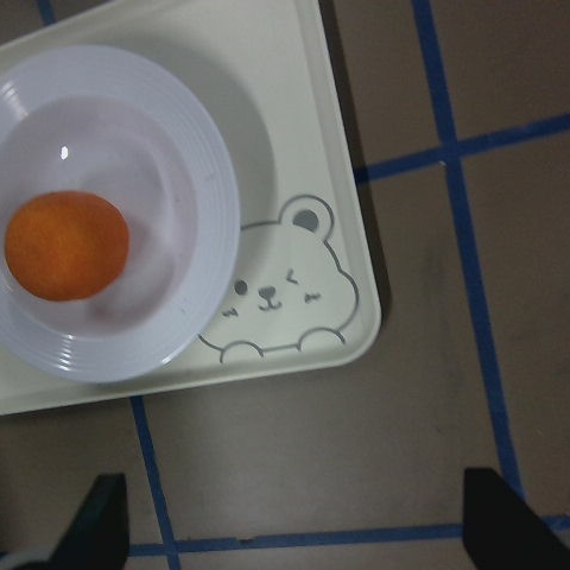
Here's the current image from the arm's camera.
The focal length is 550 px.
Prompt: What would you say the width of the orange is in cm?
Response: 7.4

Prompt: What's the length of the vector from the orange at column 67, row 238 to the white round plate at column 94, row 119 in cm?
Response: 9.6

